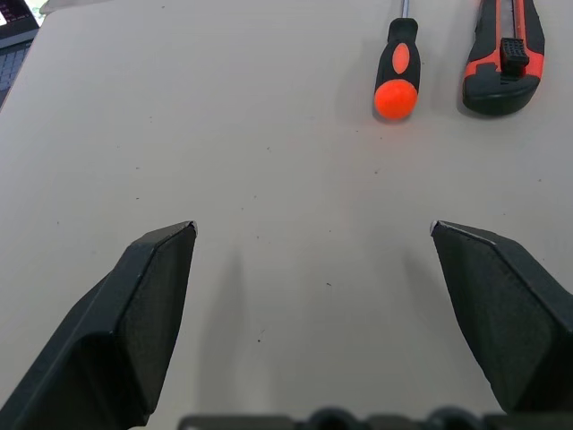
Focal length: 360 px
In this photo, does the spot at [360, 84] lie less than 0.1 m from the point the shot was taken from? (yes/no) No.
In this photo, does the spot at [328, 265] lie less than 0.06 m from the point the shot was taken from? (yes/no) No.
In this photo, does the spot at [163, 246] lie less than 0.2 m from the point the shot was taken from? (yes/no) Yes.
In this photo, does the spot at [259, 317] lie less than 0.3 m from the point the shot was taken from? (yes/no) Yes.
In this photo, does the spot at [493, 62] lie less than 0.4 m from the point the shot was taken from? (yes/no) Yes.
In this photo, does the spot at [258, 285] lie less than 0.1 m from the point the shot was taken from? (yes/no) No.
